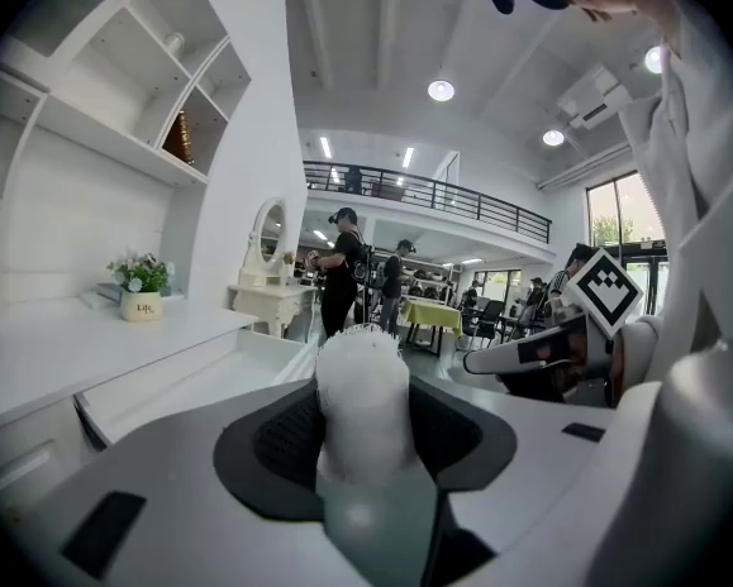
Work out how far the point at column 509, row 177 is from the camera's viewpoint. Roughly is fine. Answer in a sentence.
I'd say 4.2 m.

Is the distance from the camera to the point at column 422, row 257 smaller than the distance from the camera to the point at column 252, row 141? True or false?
false

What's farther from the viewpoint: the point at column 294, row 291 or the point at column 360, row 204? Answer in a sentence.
The point at column 360, row 204 is deeper.

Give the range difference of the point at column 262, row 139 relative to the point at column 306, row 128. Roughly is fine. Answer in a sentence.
Depth difference is -2.8 m.

